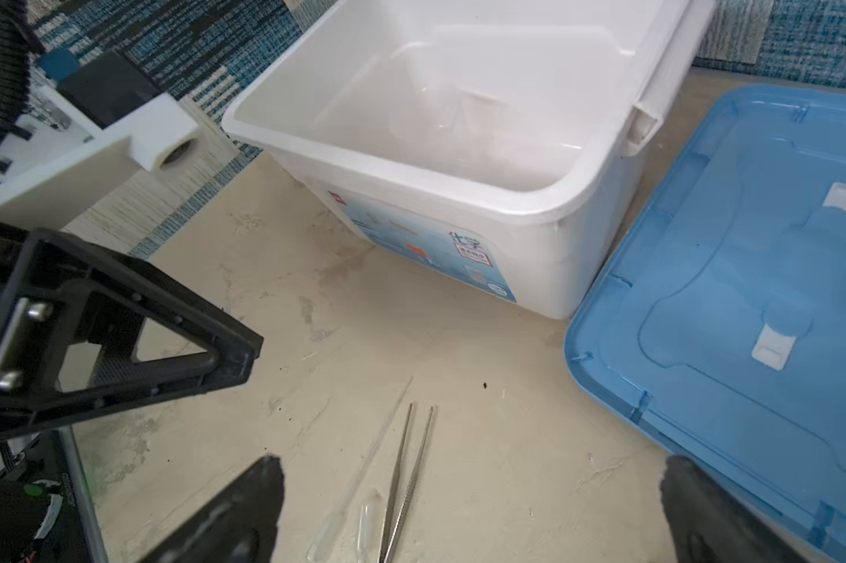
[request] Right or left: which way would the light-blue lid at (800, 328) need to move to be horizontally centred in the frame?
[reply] Left.
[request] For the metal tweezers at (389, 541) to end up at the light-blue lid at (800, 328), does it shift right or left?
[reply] Right.
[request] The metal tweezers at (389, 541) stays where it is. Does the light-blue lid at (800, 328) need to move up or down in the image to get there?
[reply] Down.
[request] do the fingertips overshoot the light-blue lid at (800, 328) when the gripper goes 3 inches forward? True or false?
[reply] False.
